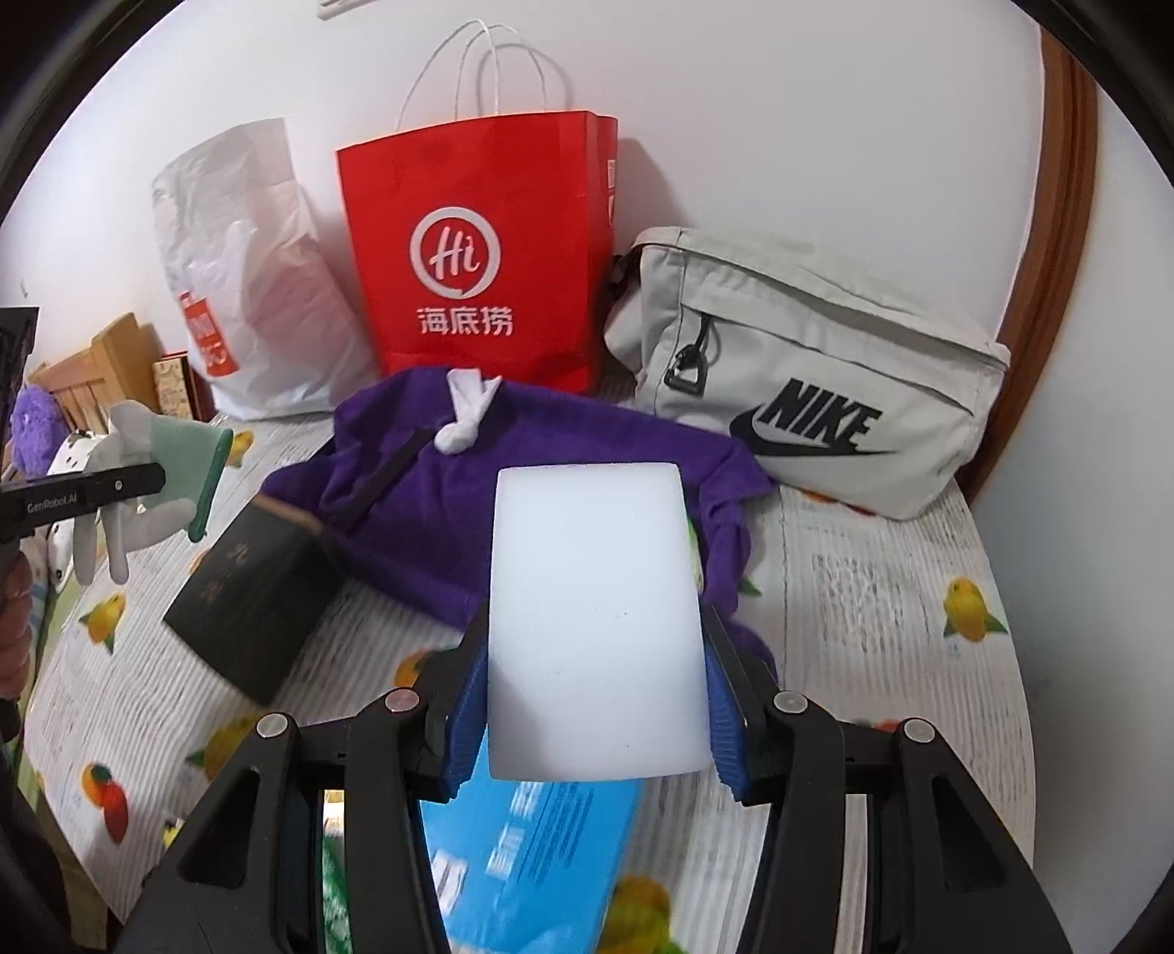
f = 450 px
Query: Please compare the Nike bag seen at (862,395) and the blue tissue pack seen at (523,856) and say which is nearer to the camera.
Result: blue tissue pack
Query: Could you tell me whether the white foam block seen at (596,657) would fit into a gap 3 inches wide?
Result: yes
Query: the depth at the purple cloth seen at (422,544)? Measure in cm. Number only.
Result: 30.5
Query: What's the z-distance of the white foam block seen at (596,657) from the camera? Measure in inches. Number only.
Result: 3.9
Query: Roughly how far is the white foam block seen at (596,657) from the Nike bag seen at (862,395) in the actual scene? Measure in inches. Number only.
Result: 11.8
